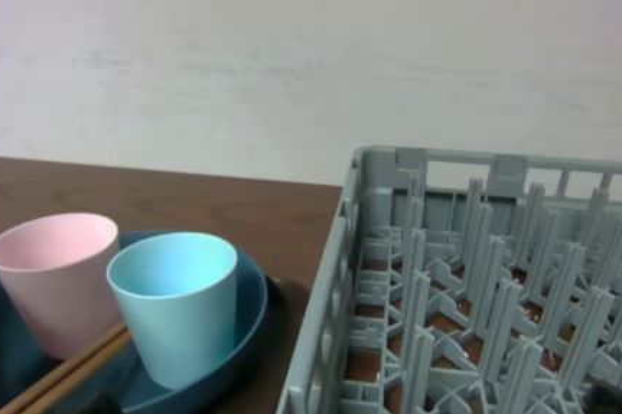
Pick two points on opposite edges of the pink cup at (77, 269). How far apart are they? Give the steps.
Real size ≈ 7.2 cm
Opposite edges: (16, 307), (117, 245)
Size in pixels = √((117 − 16)² + (307 − 245)²) = 119 px
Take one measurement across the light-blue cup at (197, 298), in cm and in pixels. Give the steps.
Real size ≈ 6.6 cm
Opposite edges: (129, 327), (235, 283)
Size in pixels = √((235 − 129)² + (327 − 283)²) = 115 px
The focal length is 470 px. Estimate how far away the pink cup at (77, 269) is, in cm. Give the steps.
Depth = focal length × real size / size in pixels = 470 × 7.2 / 119 = 28.4 cm
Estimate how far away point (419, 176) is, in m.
0.445
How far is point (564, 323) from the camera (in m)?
0.366
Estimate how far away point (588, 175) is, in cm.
48.5
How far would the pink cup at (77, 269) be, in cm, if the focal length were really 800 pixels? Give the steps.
Depth = focal length × real size / size in pixels = 800 × 7.2 / 119 = 48.4 cm
